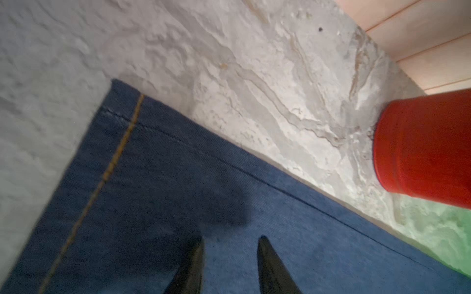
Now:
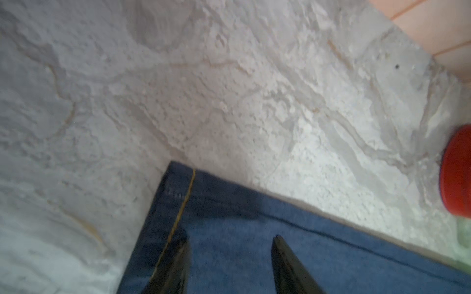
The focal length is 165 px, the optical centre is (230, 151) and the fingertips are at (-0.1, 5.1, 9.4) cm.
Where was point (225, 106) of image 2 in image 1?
[85, 45]
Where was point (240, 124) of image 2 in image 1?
[112, 72]
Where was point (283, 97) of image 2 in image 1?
[176, 45]
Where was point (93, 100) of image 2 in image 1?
out of view
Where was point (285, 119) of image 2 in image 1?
[181, 73]
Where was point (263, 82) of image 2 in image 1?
[144, 22]
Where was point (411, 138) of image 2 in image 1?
[340, 109]
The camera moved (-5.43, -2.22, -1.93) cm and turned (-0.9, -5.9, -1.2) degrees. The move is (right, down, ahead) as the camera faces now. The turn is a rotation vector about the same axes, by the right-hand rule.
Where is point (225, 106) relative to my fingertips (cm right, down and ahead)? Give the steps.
In image 1: (85, 45)
Lens distortion: small
Corrected for the turn = (85, 45) rotated by (0.9, 5.9, 1.2) degrees = (114, 47)
Disparity in x = 114 − 225 = -111 px
Pixels from centre = 114 − 230 = -116 px
Depth = (focal length × move right − pixels from centre × move ahead) ÷ disparity = (165 × (-5.43) − (-116) × (-1.93)) ÷ (-111) = (-895.95 − 223.88) ÷ (-111) = -1119.83 ÷ (-111) = 10.1 cm
Right of the camera ≈ -0.3 cm
Down from the camera ≈ -2.6 cm
Offset = (right, down, depth) − fingertips = (-0.3, -2.6, 10.1) − (-0.1, 5.1, 9.4) = (-0.2, -7.7, 0.7) cm
Would closing now pinch that exact spot? no
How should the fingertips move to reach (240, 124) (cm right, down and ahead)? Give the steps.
In image 1: (112, 72)
Lens distortion: small
Corrected for the turn = (112, 72) rotated by (0.9, 5.9, 1.2) degrees = (137, 72)
Disparity in x = 137 − 240 = -103 px
Pixels from centre = 137 − 230 = -93 px
Depth = (focal length × move right − pixels from centre × move ahead) ÷ disparity = (165 × (-5.43) − (-93) × (-1.93)) ÷ (-103) = (-895.95 − 179.49) ÷ (-103) = -1075.44 ÷ (-103) = 10.4 cm
Right of the camera = (x − centre x) × depth ÷ focal length = (240 − 230) × 10.4 ÷ 165 = 0.6 cm
Down from the camera = (y − centre y) × depth ÷ focal length = (124 − 151) × 10.4 ÷ 165 = -1.7 cm
Offset = (right, down, depth) − fingertips = (0.6, -1.7, 10.4) − (-0.1, 5.1, 9.4) = (0.7, -6.8, 1.0) cm
Would closing now pinch that exact spot? no
